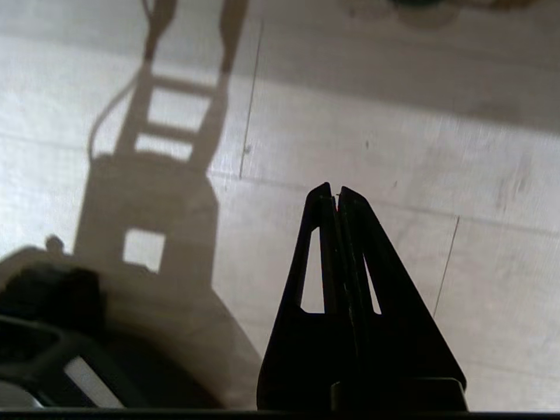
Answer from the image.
Question: Find which of the surface at (10,202) and the surface at (333,36) lies farther from the camera. Reply in plain English.
Answer: Of the surface at (10,202) and the surface at (333,36), the one sitting further away is the surface at (10,202).

Question: Work out which of the surface at (158,144) and the surface at (460,17) is closer to the camera. Reply in plain English.
Answer: Looking at the surface at (158,144) and the surface at (460,17), what sits nearer the lens is the surface at (460,17).

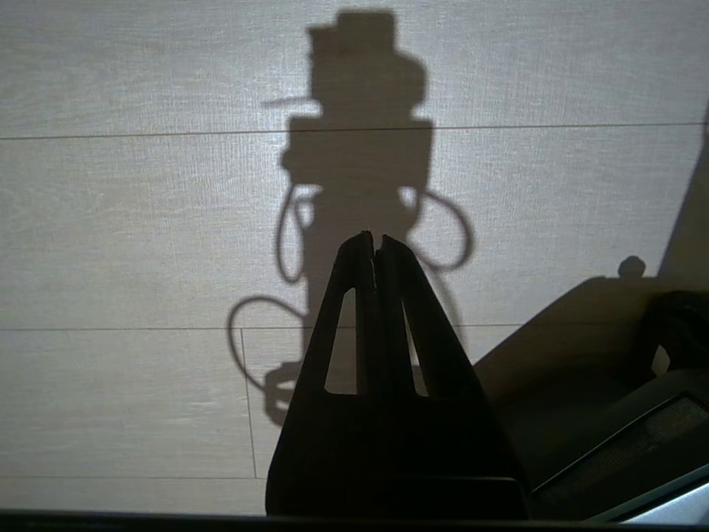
Question: Work out which of the surface at (132,52) and the surface at (568,307) is closer to the camera. Reply in plain English.
Answer: Looking at the surface at (132,52) and the surface at (568,307), what sits nearer the lens is the surface at (132,52).

